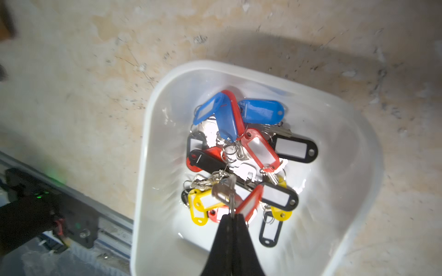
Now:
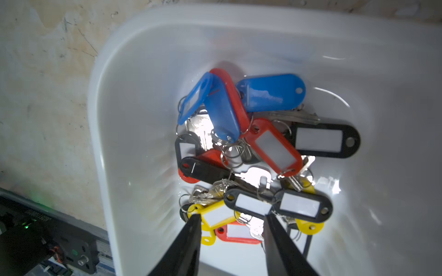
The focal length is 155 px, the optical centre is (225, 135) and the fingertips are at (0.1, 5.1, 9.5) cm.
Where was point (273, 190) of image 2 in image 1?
[256, 182]
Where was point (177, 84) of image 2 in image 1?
[196, 96]
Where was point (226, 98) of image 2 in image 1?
[230, 111]
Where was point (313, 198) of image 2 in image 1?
[285, 191]
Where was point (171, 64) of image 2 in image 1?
[198, 84]
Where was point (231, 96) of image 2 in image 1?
[234, 110]
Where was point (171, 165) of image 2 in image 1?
[181, 156]
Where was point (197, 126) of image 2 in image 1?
[206, 128]
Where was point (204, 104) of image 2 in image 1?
[214, 113]
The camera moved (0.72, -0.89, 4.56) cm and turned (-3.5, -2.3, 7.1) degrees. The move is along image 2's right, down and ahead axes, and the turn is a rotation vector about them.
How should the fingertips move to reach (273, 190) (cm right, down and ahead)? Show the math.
Same point in image 1: (256, 182)
Lens distortion: small
Without the rotation = (256, 182) rotated by (3.5, 2.3, -7.1) degrees = (267, 168)
Shift in y = 168 - 190 = -22 px
Pixels from centre = 168 - 135 = 33 px
Depth = (focal length * move down - pixels from centre * move ahead) / shift = (155 * (-0.89) - 33 * 4.56) / (-22) = (-137.95 - 150.48) / (-22) = -288.43 / (-22) = 13.1 cm
Right of the camera ≈ 4.0 cm
Down from the camera ≈ 4.3 cm
Offset = (right, down, depth) - fingertips = (4.0, 4.3, 13.1) - (0.1, 5.1, 9.5) = (3.9, -0.8, 3.6) cm
Between the fingers? no
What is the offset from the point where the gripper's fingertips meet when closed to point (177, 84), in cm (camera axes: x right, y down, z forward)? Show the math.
Same point in image 1: (196, 96)
Lens distortion: small
Without the rotation = (196, 96) rotated by (3.5, 2.3, -7.1) degrees = (197, 90)
Shift in x = 197 - 177 = 20 px
Pixels from centre = 197 - 225 = -28 px
Depth = (focal length * move right - pixels from centre * move ahead) / shift = (155 * 0.72 - (-28) * 4.56) / 20 = (111.6 - (-127.68)) / 20 = 239.28 / 20 = 12.0 cm
Right of the camera ≈ -3.7 cm
Down from the camera ≈ -3.7 cm
Offset = (right, down, depth) - fingertips = (-3.7, -3.7, 12.0) - (0.1, 5.1, 9.5) = (-3.8, -8.8, 2.5) cm
Between the fingers? no
